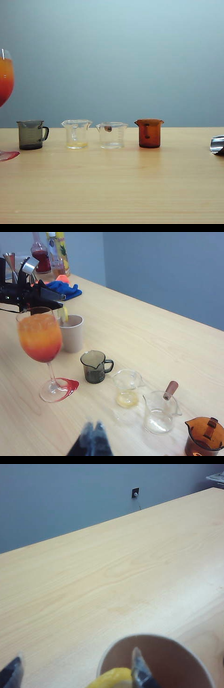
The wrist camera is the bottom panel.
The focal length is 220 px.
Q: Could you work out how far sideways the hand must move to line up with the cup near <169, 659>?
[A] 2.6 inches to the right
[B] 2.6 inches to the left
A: [A] 2.6 inches to the right
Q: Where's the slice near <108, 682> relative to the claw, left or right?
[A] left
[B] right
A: [B] right
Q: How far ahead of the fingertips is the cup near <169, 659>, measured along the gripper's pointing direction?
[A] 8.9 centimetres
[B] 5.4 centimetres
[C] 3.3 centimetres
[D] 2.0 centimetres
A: [B] 5.4 centimetres
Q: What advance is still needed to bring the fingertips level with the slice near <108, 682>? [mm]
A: 8 millimetres
